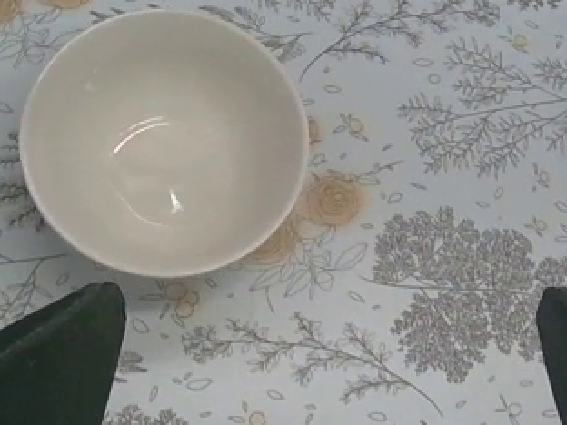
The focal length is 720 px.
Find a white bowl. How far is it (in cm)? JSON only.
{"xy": [162, 133], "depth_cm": 35.1}
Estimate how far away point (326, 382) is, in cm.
34.5
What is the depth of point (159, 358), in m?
0.331
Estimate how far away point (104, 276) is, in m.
0.334
